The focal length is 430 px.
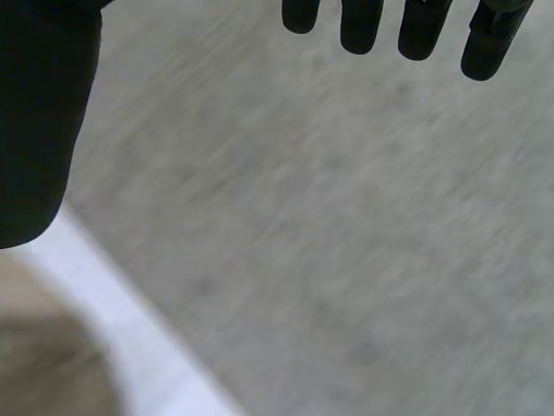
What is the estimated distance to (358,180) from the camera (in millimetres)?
497

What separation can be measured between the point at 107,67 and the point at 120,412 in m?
0.400

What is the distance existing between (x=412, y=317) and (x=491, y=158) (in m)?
0.199

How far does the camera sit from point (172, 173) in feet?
1.737

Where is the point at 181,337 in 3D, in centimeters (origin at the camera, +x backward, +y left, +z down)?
(-53.2, 11.8, 16.0)

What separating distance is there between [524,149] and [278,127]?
0.907 feet

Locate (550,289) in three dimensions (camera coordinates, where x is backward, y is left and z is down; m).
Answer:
(-0.468, -0.301, 0.090)

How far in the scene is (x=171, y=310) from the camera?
0.533 meters

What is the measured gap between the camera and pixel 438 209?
0.484 m

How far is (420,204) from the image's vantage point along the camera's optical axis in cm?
48.8

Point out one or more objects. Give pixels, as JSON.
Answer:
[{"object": "tan garment", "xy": [12, 373]}]

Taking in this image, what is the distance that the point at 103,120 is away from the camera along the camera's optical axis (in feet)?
1.776

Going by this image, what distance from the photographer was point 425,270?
0.488 m

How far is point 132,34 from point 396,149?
0.354 meters

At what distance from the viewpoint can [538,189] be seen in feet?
1.537
